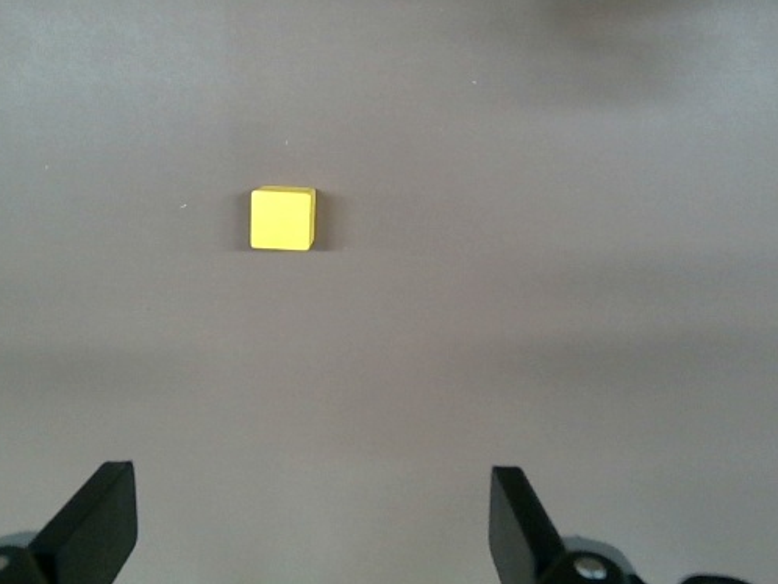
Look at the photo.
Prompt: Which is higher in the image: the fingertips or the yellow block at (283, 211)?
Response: the yellow block at (283, 211)

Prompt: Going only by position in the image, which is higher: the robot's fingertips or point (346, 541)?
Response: the robot's fingertips

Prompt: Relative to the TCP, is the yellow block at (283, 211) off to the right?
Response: no

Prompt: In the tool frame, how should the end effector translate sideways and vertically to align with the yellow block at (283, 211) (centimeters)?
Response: left: 4.9 and up: 6.1

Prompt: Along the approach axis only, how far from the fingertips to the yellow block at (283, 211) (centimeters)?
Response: 35.8

